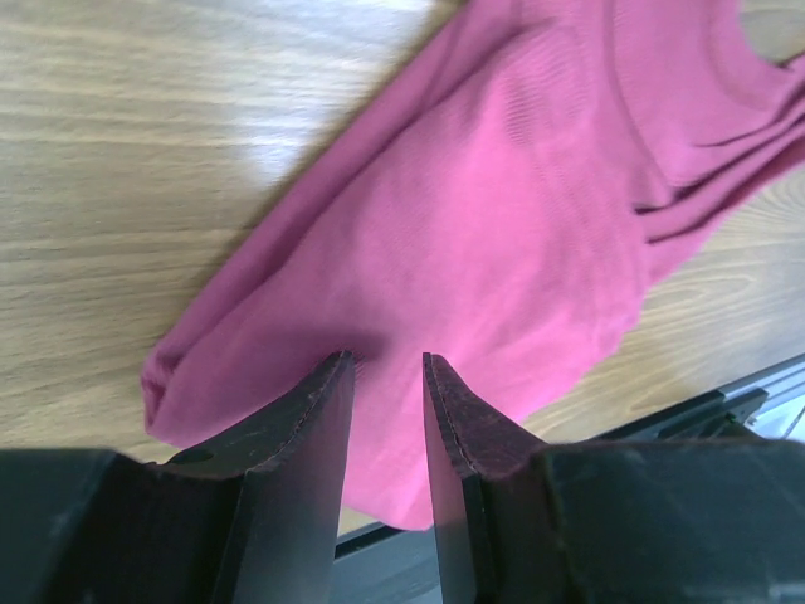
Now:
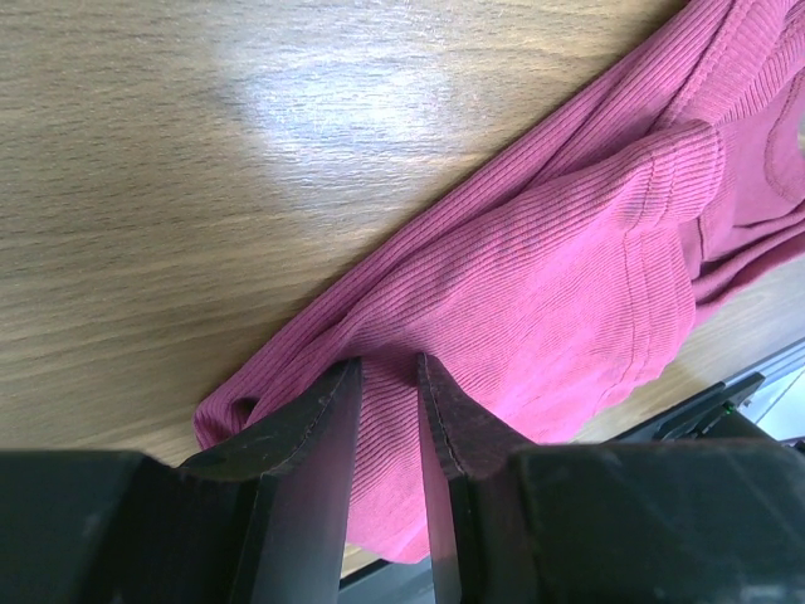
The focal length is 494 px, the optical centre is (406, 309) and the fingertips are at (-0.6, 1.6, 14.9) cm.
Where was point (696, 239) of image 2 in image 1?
[644, 160]
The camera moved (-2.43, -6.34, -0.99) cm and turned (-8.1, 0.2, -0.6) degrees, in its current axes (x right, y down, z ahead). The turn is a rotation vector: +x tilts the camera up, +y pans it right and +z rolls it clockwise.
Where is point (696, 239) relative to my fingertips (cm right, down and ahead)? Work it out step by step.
Same point in image 1: (644, 160)
Lens distortion: small
Without the rotation = (644, 160) rotated by (8.1, -0.2, 0.6) degrees = (657, 83)
Parallax in y = 83 − 239 = -156 px
Pixels from centre = 83 − 309 = -226 px
Depth = (focal length × move down − pixels from centre × move ahead) / parallax = (494 × (-6.34) − (-226) × (-0.99)) / (-156) = (-3131.96 − 223.74) / (-156) = -3355.7 / (-156) = 21.5 cm
Right of the camera ≈ 12.8 cm
Down from the camera ≈ -3.1 cm
From the fingertips = (right, down, depth) − fingertips = (12.8, -3.1, 21.5) − (-0.6, 1.6, 14.9) = (13.4, -4.7, 6.6) cm
Would closing now pinch that exact spot? no
